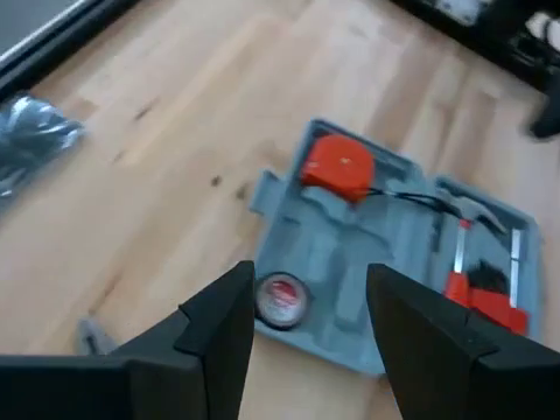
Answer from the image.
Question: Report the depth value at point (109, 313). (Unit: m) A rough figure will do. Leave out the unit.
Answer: 0.27

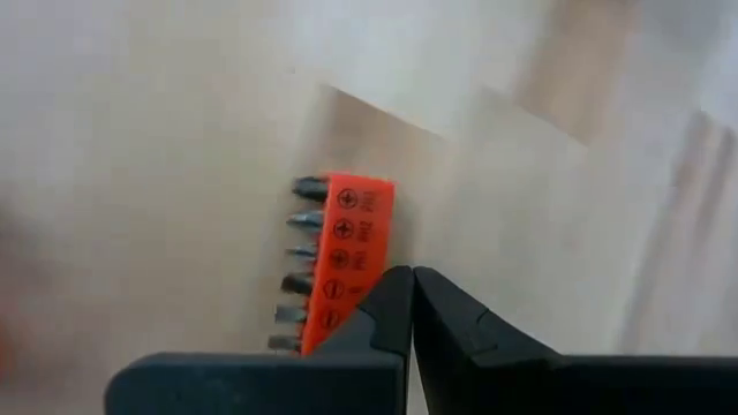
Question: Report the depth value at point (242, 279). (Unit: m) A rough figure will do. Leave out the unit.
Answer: 0.09

